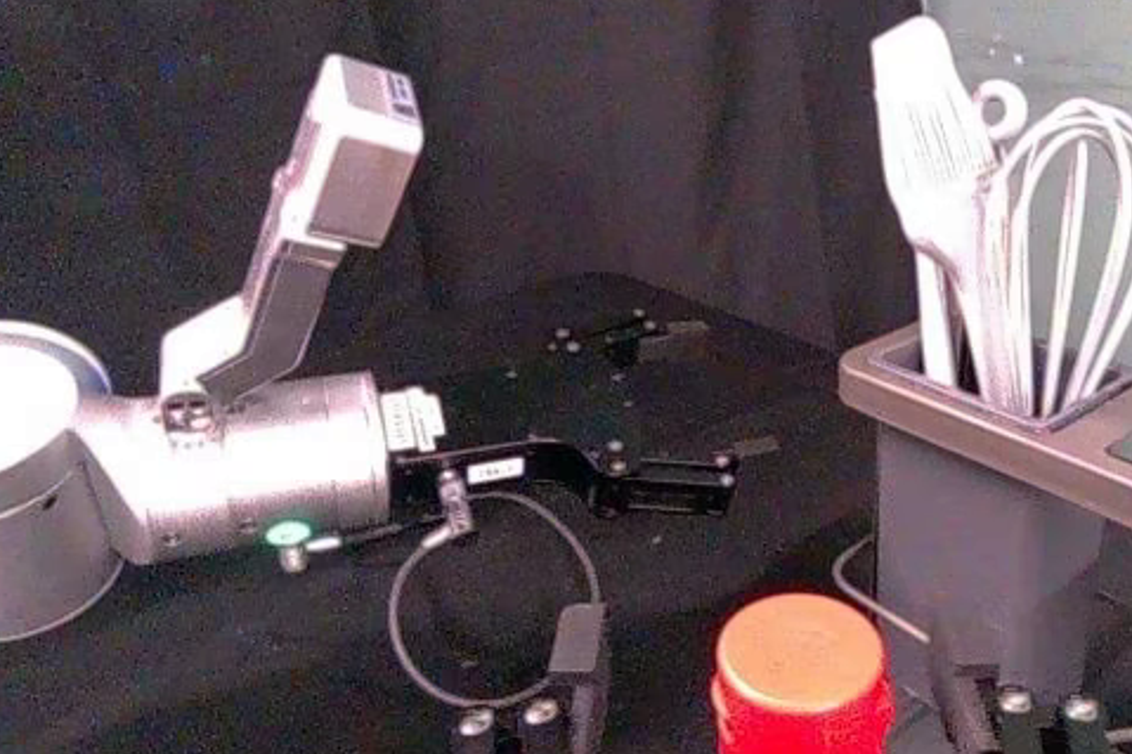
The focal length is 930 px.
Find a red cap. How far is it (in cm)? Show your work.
Location: (797, 686)
Edge pixels: (714, 703), (892, 703)
Apparent size = 892 − 714 = 178 px
Actual size ≈ 3.0 cm
Distance from the camera = focal length × actual size / apparent size = 930 × 3.0 / 178 = 15.7 cm
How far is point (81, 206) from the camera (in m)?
0.644
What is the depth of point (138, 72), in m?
0.634
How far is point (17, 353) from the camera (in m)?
0.301
